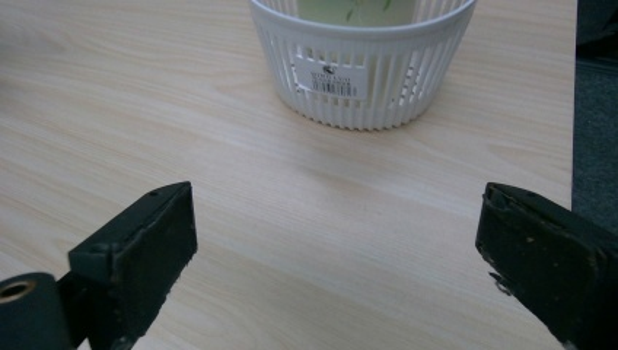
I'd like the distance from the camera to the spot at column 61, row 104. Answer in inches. About 12.3 in
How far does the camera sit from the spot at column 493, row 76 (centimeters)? About 27.9 cm
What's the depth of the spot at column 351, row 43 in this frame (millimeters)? About 179 mm
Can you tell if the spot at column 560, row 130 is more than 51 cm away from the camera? Nope
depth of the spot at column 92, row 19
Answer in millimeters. About 380 mm
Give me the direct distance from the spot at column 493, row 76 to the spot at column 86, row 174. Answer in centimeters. About 36.2 cm
